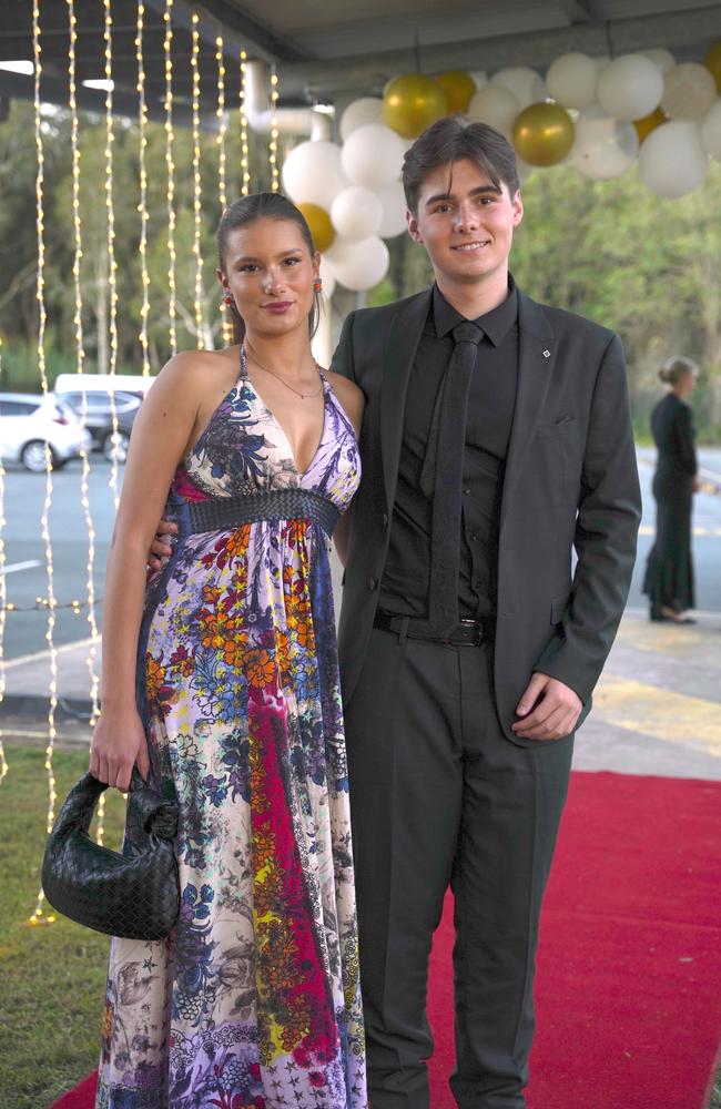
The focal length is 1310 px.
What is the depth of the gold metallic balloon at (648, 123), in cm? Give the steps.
Edges: (636, 135), (665, 116)
Actual size ≈ 15.2 cm
Size in pixels = √((665 − 636)² + (135 − 116)²) = 35 px
Depth = focal length × actual size ÷ size in pixels = 1310 × 15.2 ÷ 35 = 568.9 cm
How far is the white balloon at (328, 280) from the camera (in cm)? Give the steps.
Edges: (324, 255), (329, 299)
Actual size ≈ 19.5 cm
Size in pixels = √((329 − 324)² + (299 − 255)²) = 44 px
Depth = focal length × actual size ÷ size in pixels = 1310 × 19.5 ÷ 44 = 580.6 cm
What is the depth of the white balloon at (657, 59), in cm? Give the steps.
Edges: (645, 50), (669, 72)
Actual size ≈ 13.7 cm
Size in pixels = √((669 − 645)² + (72 − 50)²) = 33 px
Depth = focal length × actual size ÷ size in pixels = 1310 × 13.7 ÷ 33 = 543.8 cm
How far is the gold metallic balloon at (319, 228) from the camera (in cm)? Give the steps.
Edges: (304, 203), (324, 253)
Actual size ≈ 23.2 cm
Size in pixels = √((324 − 304)² + (253 − 203)²) = 54 px
Depth = focal length × actual size ÷ size in pixels = 1310 × 23.2 ÷ 54 = 562.8 cm
